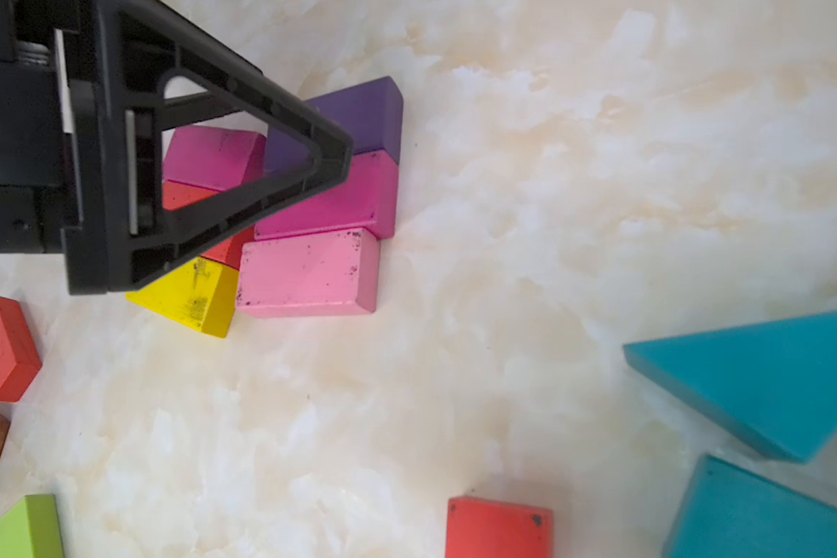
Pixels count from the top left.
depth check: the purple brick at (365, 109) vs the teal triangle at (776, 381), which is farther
That would be the purple brick.
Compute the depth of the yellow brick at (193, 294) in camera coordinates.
Around 21.8 centimeters.
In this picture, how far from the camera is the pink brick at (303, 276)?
Roughly 19.1 centimeters.
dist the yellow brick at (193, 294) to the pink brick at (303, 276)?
Estimated: 6.0 centimeters.
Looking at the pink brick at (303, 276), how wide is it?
I'd say 3.0 centimeters.
